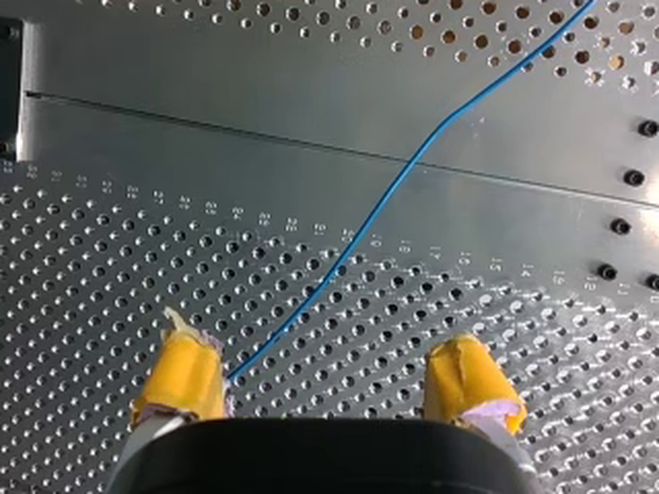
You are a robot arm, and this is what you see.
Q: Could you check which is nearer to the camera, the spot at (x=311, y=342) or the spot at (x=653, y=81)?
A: the spot at (x=653, y=81)
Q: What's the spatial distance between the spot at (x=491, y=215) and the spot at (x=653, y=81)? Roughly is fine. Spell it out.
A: five inches
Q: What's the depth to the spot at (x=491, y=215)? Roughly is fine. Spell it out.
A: sixteen inches
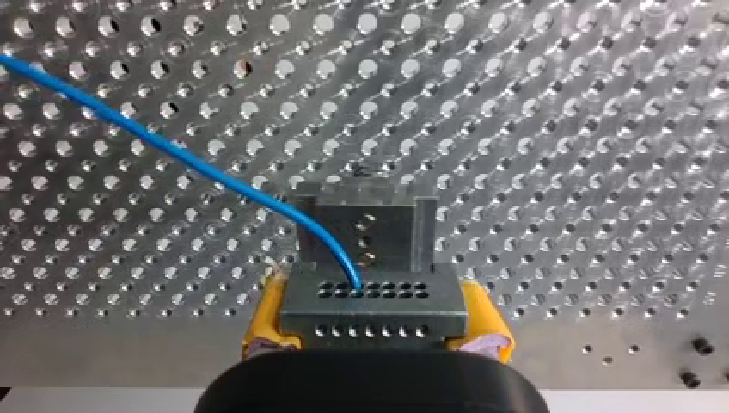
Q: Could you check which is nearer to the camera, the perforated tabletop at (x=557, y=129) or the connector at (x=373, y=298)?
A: the connector
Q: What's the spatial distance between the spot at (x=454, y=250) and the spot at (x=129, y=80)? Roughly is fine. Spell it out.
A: eight inches
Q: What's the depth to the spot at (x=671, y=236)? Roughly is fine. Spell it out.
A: eleven inches
